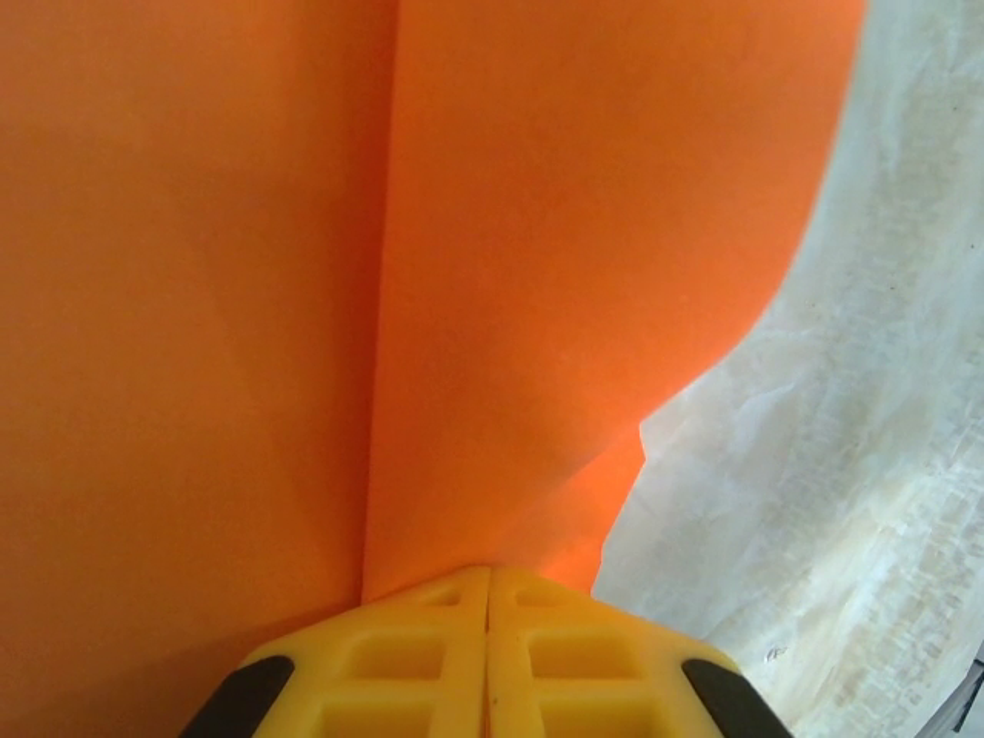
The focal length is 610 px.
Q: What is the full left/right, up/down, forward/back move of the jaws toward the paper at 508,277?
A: Right: 0.2 cm; up: 5.0 cm; forward: 0.4 cm.
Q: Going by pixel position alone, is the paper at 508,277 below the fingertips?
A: No.
